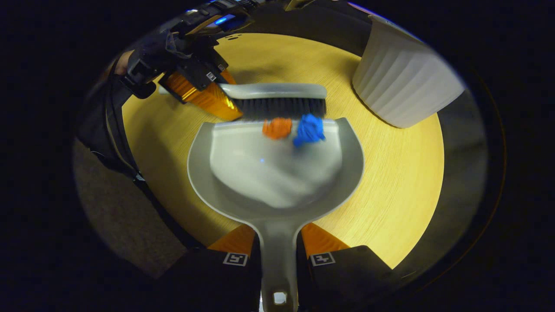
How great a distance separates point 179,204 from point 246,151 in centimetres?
16.4

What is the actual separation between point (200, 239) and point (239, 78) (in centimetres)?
37.6

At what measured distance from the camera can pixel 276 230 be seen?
10.4cm

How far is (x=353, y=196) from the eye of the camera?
18.4cm

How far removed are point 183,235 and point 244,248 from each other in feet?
0.578

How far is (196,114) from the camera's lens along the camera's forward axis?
0.234 meters

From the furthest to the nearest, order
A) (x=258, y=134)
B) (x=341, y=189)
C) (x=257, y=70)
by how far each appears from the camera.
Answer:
1. (x=257, y=70)
2. (x=258, y=134)
3. (x=341, y=189)

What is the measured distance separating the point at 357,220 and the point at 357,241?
0.044m

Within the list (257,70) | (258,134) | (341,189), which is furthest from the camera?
(257,70)

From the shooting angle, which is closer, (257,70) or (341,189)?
(341,189)

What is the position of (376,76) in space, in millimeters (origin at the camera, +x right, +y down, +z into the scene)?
(168, -160, 148)

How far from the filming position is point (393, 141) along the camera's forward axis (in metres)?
0.206

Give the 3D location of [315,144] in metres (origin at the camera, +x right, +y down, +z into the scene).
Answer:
(0.051, -0.023, 0.185)

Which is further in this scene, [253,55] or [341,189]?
[253,55]

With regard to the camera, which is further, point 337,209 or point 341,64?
point 341,64

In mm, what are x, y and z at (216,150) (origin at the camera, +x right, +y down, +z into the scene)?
(-90, -15, 187)

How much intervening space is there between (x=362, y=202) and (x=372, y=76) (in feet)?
0.808

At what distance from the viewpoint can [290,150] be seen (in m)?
0.186

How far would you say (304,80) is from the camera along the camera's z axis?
249 millimetres

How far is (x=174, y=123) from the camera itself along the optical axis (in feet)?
0.762

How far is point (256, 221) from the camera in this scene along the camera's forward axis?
0.115 metres

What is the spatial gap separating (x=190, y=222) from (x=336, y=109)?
1.128ft

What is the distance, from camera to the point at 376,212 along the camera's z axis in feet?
0.565
